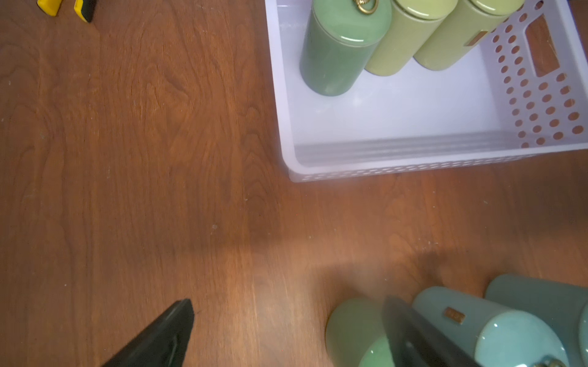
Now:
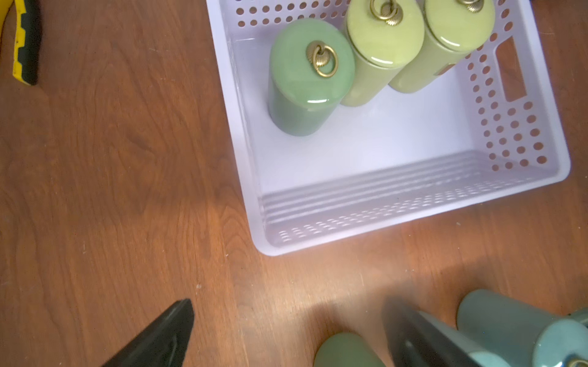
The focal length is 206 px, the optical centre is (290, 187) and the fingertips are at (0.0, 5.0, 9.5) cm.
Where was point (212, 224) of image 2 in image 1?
[235, 168]
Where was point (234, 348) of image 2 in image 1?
[243, 297]
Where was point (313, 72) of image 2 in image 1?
[354, 7]
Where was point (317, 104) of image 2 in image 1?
[354, 43]
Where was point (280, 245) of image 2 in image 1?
[309, 166]
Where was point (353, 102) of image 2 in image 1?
[381, 70]
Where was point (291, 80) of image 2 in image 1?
[332, 15]
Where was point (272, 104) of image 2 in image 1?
[305, 60]
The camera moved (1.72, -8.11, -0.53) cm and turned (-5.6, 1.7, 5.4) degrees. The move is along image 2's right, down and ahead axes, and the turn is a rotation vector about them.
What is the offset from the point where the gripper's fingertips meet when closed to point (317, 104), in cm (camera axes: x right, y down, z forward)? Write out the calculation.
In image 1: (354, 43)
Lens distortion: small
Without the rotation = (354, 43) rotated by (5.6, -1.7, -5.4) degrees = (336, 6)
Parallax in y = 6 - 104 = -98 px
Pixels from centre = 6 - 187 = -181 px
Depth = (focal length * move down - pixels from centre * move ahead) / parallax = (206 * (-8.11) - (-181) * (-0.53)) / (-98) = (-1670.66 - 95.93) / (-98) = -1766.59 / (-98) = 18.0 cm
Right of the camera ≈ 2.4 cm
Down from the camera ≈ -6.8 cm
From the fingertips = (right, down, depth) - fingertips = (2.4, -6.8, 18.0) - (0.0, 5.0, 9.5) = (2.4, -11.8, 8.5) cm
Between the fingers? no
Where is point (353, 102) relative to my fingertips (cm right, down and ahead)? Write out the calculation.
In image 1: (381, 70)
Lens distortion: small
Without the rotation = (381, 70) rotated by (5.6, -1.7, -5.4) degrees = (367, 35)
Parallax in y = 35 - 102 = -67 px
Pixels from centre = 35 - 187 = -152 px
Depth = (focal length * move down - pixels from centre * move ahead) / parallax = (206 * (-8.11) - (-152) * (-0.53)) / (-67) = (-1670.66 - 80.56) / (-67) = -1751.22 / (-67) = 26.1 cm
Right of the camera ≈ 8.0 cm
Down from the camera ≈ -10.1 cm
From the fingertips = (right, down, depth) - fingertips = (8.0, -10.1, 26.1) - (0.0, 5.0, 9.5) = (8.0, -15.1, 16.6) cm
Between the fingers? no
